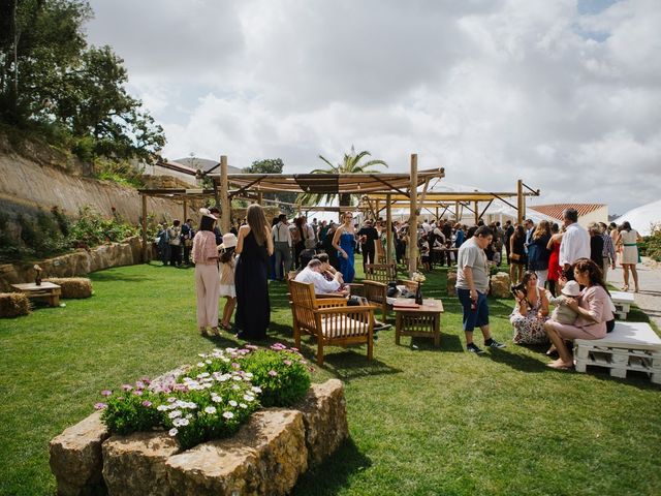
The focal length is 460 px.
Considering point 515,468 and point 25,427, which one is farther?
point 25,427

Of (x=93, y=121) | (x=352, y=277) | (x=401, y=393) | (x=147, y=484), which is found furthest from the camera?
(x=93, y=121)

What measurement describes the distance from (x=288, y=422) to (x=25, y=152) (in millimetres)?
15564

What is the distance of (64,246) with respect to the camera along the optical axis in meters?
13.2

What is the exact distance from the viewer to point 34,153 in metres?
15.2

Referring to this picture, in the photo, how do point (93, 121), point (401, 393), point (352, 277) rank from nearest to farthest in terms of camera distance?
point (401, 393) < point (352, 277) < point (93, 121)

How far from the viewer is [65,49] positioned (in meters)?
17.7

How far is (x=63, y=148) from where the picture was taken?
17359 mm

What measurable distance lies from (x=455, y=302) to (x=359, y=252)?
46.8 feet

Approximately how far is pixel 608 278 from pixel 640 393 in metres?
11.1

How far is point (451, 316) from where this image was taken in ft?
26.8

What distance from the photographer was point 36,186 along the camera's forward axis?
14383 mm

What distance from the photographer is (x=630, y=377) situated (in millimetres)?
5062

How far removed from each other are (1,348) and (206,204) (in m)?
23.1

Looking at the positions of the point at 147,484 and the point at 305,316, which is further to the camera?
the point at 305,316

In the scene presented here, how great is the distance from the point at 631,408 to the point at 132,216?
20.2 m

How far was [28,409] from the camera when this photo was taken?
13.5ft

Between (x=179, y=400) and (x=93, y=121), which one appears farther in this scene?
(x=93, y=121)

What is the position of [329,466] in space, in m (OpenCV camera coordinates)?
(0.00, 1.50, 3.19)

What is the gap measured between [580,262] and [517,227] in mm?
6232

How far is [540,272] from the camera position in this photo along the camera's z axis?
872cm

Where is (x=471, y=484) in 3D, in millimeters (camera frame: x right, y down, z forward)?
(912, 1526, 3004)

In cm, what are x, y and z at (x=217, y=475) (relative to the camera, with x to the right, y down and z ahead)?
(-56, 114, 232)
